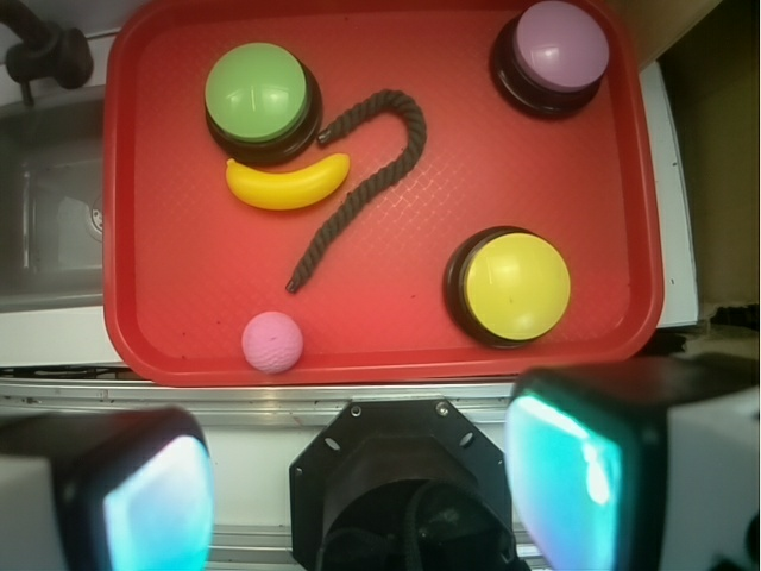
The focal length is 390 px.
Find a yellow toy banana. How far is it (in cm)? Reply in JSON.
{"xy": [288, 184], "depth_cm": 28.8}
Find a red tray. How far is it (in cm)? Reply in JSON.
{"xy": [143, 296], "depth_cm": 30.2}
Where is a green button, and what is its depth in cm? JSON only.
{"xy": [258, 99], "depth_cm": 27.1}
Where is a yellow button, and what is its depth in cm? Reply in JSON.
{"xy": [513, 286], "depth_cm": 26.2}
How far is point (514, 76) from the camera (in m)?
0.293
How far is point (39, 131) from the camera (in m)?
0.316
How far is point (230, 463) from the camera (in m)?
0.286
